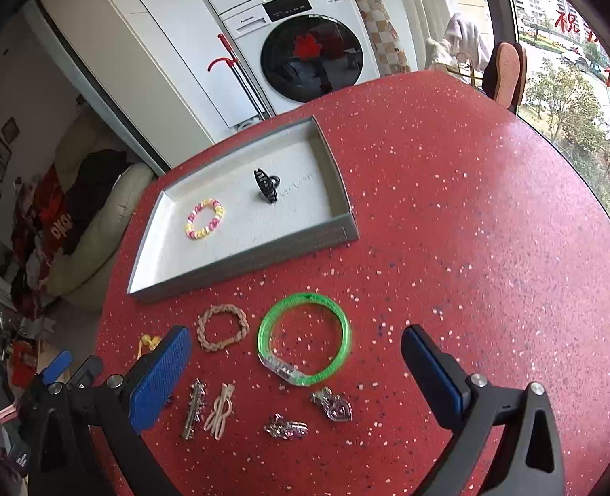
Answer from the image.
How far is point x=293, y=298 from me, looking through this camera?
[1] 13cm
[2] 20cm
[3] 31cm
2

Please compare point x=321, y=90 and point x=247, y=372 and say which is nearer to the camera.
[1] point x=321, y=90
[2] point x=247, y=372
2

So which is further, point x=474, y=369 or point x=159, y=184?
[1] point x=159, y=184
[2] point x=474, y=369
1

